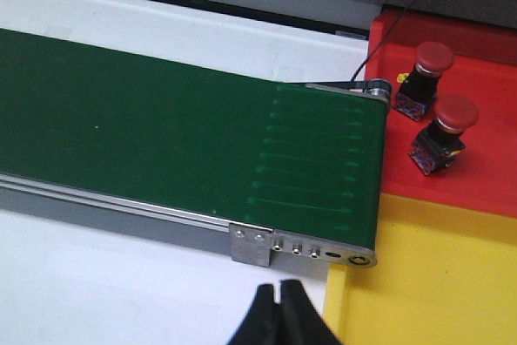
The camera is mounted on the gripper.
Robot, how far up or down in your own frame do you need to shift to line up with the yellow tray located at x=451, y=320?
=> down 15.0 cm
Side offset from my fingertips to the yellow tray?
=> right 14.2 cm
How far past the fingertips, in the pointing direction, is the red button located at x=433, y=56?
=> roughly 33.7 cm
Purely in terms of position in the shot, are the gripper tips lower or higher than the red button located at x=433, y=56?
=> lower
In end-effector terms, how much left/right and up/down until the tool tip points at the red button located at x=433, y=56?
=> right 14.5 cm, then up 5.4 cm
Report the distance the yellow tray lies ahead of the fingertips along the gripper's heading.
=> roughly 20.5 cm
